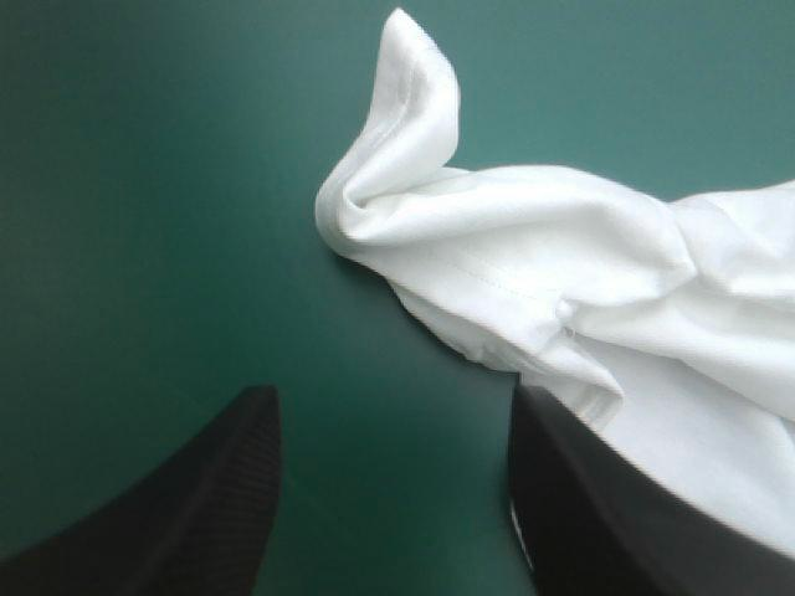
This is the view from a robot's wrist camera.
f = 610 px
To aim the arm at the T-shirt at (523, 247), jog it 4.4 centimetres to the right and 0.4 centimetres up.
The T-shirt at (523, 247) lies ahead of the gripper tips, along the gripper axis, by 9.8 centimetres.
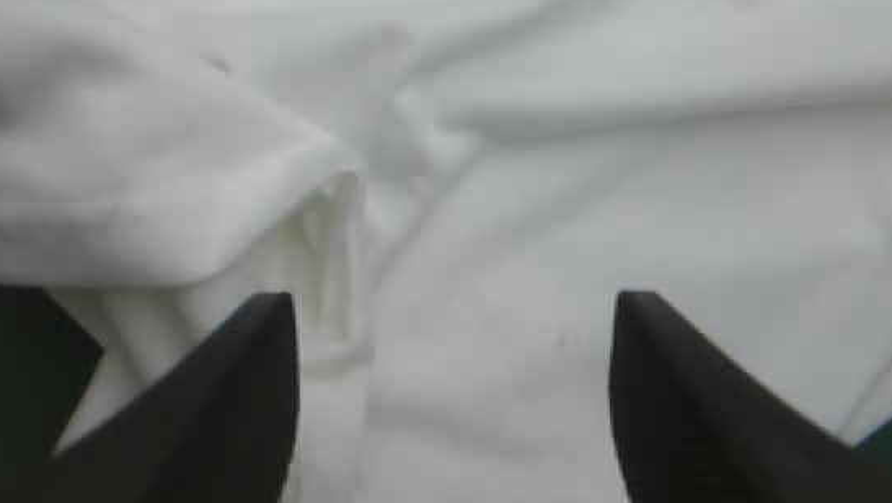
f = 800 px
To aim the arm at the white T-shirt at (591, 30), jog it 4.0 centimetres to the right and 1.6 centimetres up.
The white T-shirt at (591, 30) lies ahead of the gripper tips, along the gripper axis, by 13.4 centimetres.
